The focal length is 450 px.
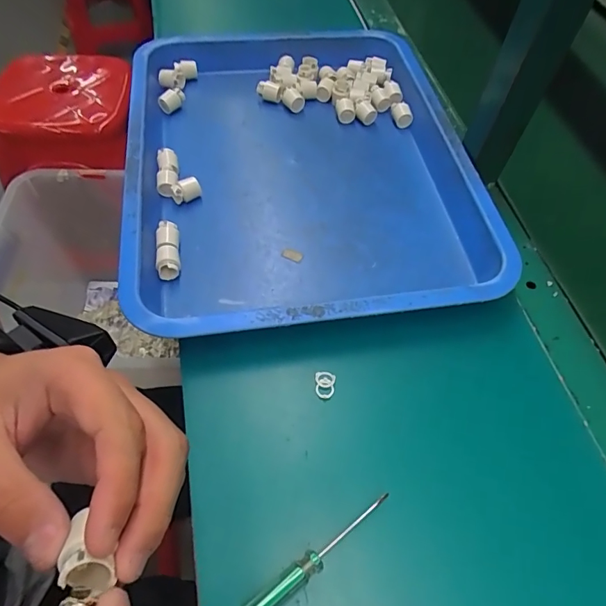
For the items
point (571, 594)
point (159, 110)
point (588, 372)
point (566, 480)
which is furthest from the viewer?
point (159, 110)

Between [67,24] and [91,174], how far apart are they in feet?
4.595

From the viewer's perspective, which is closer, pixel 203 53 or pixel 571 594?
pixel 571 594

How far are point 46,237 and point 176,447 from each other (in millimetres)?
989

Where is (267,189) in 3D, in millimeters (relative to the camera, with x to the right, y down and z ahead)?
(-38, -120, 485)

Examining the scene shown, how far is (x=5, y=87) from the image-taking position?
1.159 meters

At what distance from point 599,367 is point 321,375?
0.240 m

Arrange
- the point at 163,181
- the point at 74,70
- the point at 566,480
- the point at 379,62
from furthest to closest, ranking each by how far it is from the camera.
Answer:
the point at 74,70, the point at 379,62, the point at 163,181, the point at 566,480

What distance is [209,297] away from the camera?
16.05 inches

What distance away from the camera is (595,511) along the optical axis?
0.322 metres

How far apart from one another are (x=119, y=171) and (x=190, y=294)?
72.5 centimetres

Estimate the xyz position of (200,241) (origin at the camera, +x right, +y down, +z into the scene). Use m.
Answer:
(-0.099, -0.059, 0.441)

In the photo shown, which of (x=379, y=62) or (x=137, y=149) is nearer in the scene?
(x=137, y=149)

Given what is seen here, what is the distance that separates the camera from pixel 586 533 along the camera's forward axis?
1.034ft

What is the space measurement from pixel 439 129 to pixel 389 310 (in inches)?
9.95

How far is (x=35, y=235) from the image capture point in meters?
1.006

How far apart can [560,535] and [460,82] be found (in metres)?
0.613

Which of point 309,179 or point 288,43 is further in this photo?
point 288,43

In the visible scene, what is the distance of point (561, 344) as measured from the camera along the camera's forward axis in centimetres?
39.7

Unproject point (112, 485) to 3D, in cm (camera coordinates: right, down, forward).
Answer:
(-6.8, 6.5, 16.0)

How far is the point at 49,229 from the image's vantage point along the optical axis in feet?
3.304

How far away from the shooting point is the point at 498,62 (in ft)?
1.569

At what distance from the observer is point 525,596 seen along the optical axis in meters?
0.296
